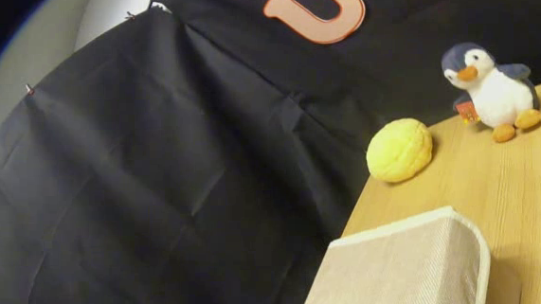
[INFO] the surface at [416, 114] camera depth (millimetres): 973
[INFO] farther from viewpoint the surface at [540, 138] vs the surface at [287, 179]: surface at [287, 179]
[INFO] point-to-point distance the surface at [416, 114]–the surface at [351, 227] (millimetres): 512
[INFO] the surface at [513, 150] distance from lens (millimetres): 444
